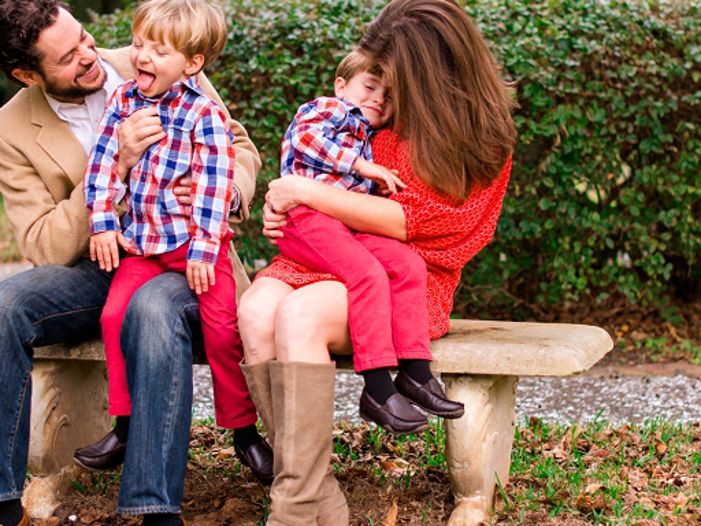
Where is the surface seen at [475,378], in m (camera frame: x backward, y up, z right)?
(-2.93, -0.34, 0.36)

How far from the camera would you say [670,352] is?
5.35m

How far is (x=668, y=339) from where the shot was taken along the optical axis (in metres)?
5.56

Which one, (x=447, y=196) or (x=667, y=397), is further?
(x=667, y=397)

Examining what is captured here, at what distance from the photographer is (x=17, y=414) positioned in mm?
2791

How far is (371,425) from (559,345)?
1.42m

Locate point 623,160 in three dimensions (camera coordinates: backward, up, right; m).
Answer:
(-5.17, 0.52, 1.38)

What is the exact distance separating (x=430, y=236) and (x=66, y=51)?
50.8 inches

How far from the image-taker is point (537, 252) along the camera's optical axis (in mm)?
5389

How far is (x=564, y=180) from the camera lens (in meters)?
5.02

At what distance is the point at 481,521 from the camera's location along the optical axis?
118 inches

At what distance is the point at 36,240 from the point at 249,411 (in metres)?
0.87

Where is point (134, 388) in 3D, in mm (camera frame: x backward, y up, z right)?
(-2722, -353, -606)

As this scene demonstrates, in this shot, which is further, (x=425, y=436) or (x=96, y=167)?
(x=425, y=436)

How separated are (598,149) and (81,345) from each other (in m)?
3.00

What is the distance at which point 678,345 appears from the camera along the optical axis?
215 inches

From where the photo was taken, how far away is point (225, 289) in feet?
9.50

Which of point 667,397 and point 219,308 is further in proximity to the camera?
point 667,397

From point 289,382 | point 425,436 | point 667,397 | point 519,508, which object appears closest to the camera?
point 289,382

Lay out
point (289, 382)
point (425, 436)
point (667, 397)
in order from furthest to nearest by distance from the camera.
point (667, 397)
point (425, 436)
point (289, 382)

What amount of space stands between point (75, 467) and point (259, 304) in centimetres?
103

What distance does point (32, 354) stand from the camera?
2.90 meters

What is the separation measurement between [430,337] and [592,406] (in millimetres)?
1781
